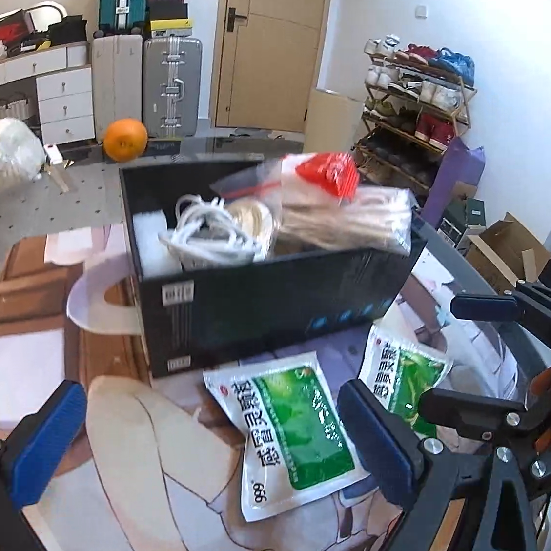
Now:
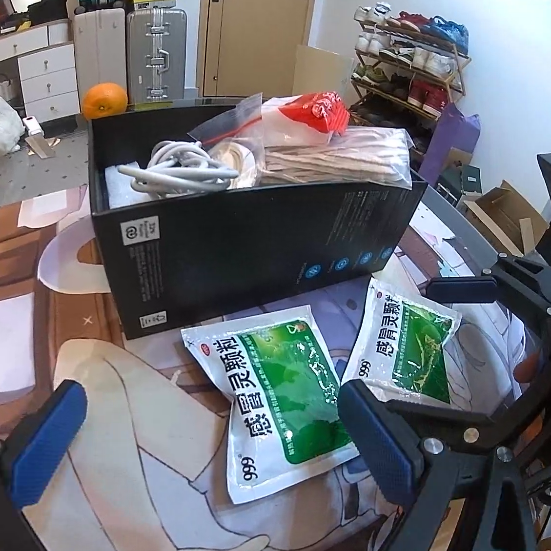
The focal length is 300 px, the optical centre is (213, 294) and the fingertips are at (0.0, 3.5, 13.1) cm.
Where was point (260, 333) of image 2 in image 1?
[271, 377]
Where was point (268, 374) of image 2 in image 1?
[278, 413]
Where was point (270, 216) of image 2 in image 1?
[286, 279]
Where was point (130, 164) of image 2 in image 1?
[158, 218]
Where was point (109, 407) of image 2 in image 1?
[137, 437]
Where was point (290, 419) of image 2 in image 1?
[295, 451]
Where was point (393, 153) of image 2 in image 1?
[395, 217]
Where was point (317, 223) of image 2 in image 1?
[326, 283]
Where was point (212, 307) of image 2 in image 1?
[230, 352]
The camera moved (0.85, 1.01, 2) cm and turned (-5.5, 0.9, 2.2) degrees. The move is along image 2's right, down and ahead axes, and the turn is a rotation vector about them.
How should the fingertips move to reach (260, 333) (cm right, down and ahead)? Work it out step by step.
Match in image 1: (271, 377)
Lens distortion: too large to triangulate
Estimated depth ~ 14.2 cm
Right of the camera = (x - centre x) * depth / focal length = (260 - 213) * 14.2 / 300 = 2.2 cm
Down from the camera = (y - centre y) * depth / focal length = (333 - 294) * 14.2 / 300 = 1.8 cm
Offset = (right, down, depth) - fingertips = (2.2, 1.8, 14.2) - (0.0, 3.5, 13.1) = (2.2, -1.7, 1.1) cm
Would the fingertips close on that exact spot? no
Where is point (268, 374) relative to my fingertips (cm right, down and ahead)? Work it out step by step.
Match in image 1: (278, 413)
Lens distortion: small
Without the rotation = (278, 413) rotated by (5.5, -0.9, -2.2) degrees = (275, 378)
Disparity in x = 275 - 268 = 7 px, too small to triangulate
Estimated depth ~ 12.5 cm
Right of the camera ~ 2.4 cm
Down from the camera ~ 3.5 cm
Offset = (right, down, depth) - fingertips = (2.4, 3.5, 12.5) - (0.0, 3.5, 13.1) = (2.4, 0.0, -0.6) cm
Would the fingertips close on that exact spot? maybe
